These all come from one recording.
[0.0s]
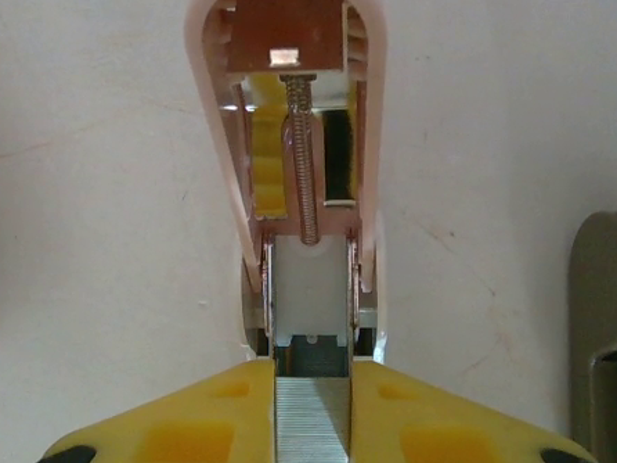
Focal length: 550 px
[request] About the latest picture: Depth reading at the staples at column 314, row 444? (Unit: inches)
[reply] approximately 3.8 in
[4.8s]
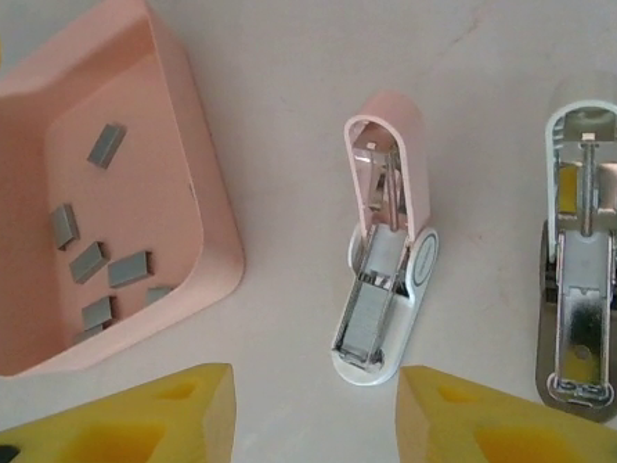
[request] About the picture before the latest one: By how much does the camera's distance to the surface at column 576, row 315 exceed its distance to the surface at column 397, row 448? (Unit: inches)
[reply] approximately 1.8 in
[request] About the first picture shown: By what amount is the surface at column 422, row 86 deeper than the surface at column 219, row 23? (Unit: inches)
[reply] approximately 2.5 in
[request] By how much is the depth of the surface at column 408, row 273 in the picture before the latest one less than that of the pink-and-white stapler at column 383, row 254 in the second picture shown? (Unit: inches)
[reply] 3.6 in
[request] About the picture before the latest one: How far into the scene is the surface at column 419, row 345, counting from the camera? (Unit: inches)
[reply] approximately 4.6 in
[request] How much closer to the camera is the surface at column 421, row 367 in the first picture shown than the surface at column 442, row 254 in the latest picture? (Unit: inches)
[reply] 4.0 in
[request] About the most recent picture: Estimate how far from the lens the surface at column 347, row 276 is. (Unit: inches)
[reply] approximately 9.2 in
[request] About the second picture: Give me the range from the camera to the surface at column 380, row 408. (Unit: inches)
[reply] approximately 8.4 in
